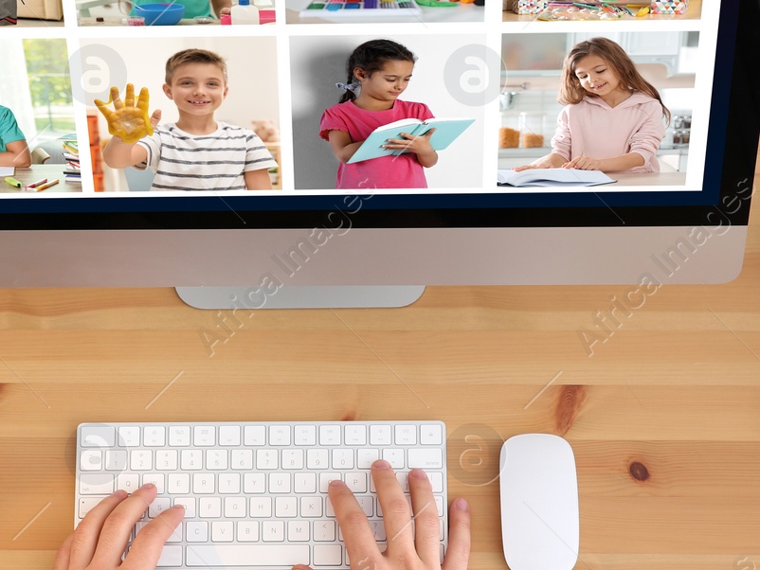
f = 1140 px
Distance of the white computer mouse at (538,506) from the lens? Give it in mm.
That's 851 mm.
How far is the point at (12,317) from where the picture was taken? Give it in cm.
Close to 96.2 cm.
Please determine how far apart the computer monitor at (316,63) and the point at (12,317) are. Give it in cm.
Looks like 35.8 cm.
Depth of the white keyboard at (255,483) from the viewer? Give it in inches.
That's 34.0 in.
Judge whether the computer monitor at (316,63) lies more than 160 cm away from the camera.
nope
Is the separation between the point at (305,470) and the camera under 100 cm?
yep
